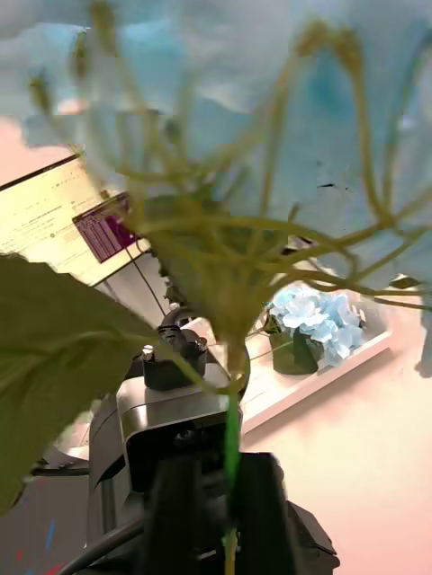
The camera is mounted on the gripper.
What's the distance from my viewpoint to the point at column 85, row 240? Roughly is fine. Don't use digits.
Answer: one hundred eighty-nine centimetres
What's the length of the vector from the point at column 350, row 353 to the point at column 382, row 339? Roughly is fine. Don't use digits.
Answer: five centimetres
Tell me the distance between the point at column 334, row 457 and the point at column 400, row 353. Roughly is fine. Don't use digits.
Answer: twenty-one centimetres
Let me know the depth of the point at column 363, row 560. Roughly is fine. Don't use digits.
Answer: thirty-six centimetres
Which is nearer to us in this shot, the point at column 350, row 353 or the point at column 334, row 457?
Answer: the point at column 334, row 457
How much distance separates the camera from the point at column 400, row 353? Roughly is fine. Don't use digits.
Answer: fifty-seven centimetres
